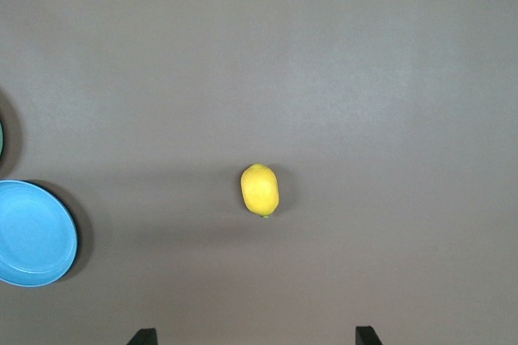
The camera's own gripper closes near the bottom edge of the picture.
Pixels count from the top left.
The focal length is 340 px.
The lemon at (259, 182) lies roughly 37.8 cm from the fingertips.
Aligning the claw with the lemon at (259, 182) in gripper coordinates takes 1.8 cm to the left and 5.9 cm up.
